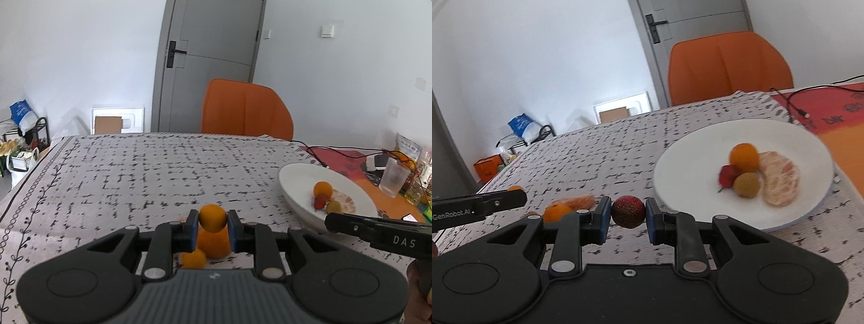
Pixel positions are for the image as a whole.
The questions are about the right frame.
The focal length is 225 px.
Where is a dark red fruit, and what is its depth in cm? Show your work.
Location: (628, 212)
Opposite edges: (628, 195), (628, 228)
Size in the image = 228 - 195 = 33 px
Real size ~ 1.9 cm
Depth = focal length * real size / size in the image = 225 * 1.9 / 33 = 13.0 cm
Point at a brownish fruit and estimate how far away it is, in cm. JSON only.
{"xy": [746, 185], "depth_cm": 20.2}
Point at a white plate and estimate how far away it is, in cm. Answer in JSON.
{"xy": [684, 160], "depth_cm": 27.8}
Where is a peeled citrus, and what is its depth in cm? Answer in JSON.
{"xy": [779, 178], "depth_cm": 19.2}
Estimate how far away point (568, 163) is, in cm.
43.0
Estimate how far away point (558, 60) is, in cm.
172.0
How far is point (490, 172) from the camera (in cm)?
220.1
